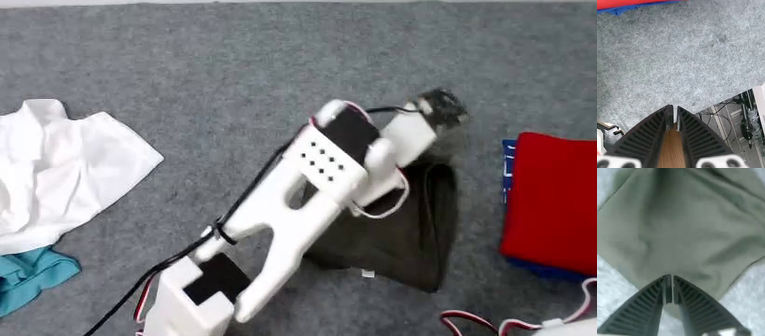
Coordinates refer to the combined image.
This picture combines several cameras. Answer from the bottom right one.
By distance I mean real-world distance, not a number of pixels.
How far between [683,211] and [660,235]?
0.033m

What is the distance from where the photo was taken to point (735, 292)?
21.0 cm

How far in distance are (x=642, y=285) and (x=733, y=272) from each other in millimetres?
100

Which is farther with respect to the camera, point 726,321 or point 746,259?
point 746,259

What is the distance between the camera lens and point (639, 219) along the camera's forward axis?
175 mm

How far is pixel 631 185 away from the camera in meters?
0.161

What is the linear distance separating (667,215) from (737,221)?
0.066 metres

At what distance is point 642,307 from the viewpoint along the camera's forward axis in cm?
9.8

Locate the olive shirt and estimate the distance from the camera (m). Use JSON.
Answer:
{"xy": [686, 223], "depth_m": 0.175}

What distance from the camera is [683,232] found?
17.9 centimetres

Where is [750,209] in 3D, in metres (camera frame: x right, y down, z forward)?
(0.063, -0.039, 0.168)

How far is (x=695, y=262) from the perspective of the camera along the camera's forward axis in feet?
0.635

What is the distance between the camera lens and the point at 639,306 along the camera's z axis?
9.9 centimetres

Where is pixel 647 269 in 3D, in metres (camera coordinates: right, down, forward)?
(-0.036, 0.019, 0.200)

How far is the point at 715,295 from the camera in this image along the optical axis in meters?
0.213

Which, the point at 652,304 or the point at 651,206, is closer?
the point at 652,304

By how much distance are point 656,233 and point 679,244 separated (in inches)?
0.99

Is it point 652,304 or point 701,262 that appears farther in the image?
point 701,262
